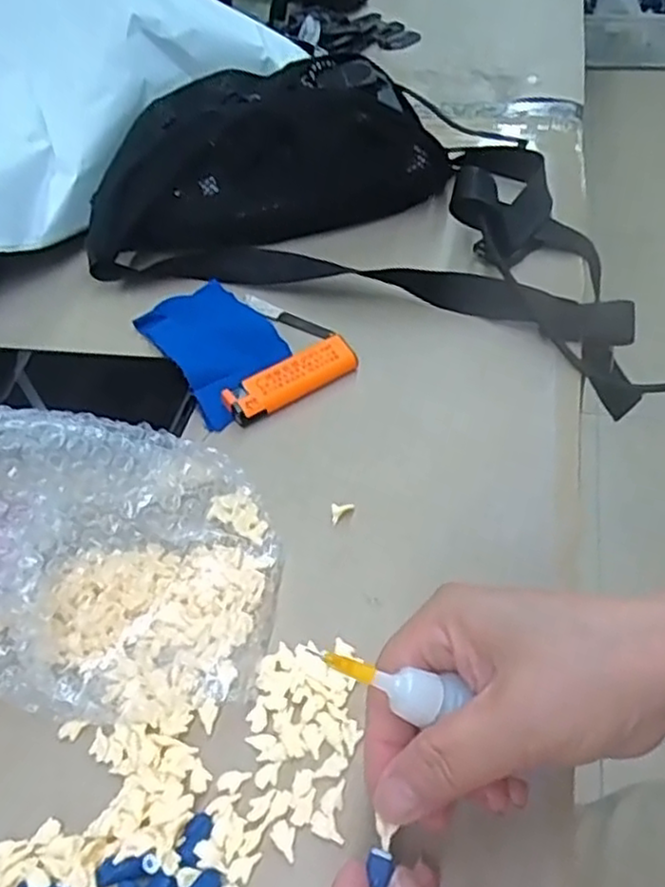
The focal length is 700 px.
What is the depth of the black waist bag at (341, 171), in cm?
48.3
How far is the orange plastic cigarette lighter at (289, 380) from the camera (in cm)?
41.0
